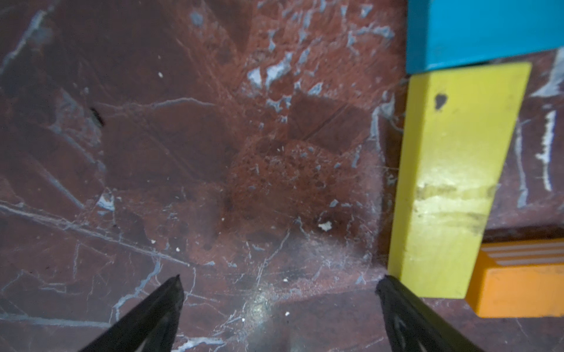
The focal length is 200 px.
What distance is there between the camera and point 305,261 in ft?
0.36

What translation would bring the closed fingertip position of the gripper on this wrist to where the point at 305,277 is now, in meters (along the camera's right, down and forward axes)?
(0.014, 0.004, 0.018)

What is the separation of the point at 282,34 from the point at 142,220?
117 millimetres

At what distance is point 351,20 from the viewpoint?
72 millimetres

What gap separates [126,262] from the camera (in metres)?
0.13

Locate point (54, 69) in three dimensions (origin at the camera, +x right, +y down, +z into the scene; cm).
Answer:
(-10.5, -4.6, 9.1)

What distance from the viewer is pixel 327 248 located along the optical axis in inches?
4.12

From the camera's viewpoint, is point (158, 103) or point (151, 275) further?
point (151, 275)

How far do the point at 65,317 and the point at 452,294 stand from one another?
10.29 inches

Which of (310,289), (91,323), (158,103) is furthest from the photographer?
(91,323)

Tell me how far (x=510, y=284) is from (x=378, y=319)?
0.207 ft

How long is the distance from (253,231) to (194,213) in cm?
3.3

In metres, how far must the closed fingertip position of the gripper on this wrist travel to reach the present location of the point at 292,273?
0.02

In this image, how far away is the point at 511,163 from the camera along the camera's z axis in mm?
81

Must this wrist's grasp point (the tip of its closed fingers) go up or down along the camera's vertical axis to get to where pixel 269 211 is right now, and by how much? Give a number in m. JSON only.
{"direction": "up", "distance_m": 0.033}

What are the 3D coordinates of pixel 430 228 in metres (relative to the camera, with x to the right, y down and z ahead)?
(0.060, 0.020, 0.079)

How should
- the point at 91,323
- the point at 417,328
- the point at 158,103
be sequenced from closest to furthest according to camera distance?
the point at 417,328
the point at 158,103
the point at 91,323

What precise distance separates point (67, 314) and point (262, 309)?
158 millimetres

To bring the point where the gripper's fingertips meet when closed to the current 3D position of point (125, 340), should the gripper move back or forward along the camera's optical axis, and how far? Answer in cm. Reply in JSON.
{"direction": "back", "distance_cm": 3.3}

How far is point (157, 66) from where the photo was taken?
85 millimetres

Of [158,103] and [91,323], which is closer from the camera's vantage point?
[158,103]

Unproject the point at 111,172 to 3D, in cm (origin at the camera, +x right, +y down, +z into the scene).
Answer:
(-9.1, -0.1, 10.6)

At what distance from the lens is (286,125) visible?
87mm

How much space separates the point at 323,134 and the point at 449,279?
0.265 ft

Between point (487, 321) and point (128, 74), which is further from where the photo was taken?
point (487, 321)

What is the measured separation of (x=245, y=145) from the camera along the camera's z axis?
3.62 inches

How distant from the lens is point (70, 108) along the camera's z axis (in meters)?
0.10
